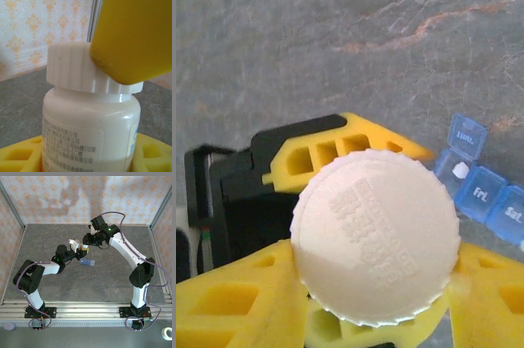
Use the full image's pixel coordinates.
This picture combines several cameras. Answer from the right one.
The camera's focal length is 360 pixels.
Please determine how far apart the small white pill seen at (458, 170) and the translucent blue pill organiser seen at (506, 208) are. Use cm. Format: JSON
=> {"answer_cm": 4.9}
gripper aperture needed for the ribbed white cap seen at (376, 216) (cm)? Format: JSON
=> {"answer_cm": 4.0}
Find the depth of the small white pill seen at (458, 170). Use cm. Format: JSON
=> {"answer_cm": 29.9}
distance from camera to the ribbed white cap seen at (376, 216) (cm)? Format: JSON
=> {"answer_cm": 8.5}
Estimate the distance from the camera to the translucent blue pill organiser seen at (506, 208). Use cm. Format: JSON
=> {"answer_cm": 27.0}
